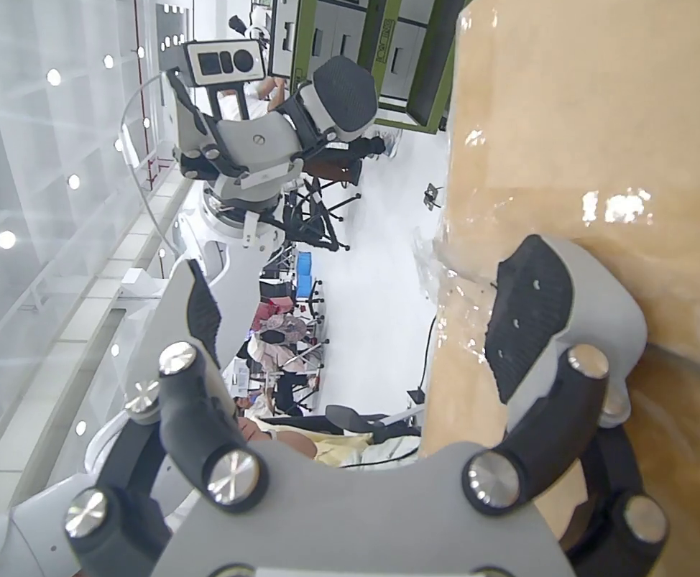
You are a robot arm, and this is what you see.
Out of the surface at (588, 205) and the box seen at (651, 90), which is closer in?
the box seen at (651, 90)

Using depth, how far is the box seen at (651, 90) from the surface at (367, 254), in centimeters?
approximately 260.2 cm

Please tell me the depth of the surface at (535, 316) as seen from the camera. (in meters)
approximately 0.082 m

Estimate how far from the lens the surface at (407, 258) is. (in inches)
approximately 78.3 in

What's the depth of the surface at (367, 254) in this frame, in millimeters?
approximately 2662 mm

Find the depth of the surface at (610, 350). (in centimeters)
approximately 7.1 cm

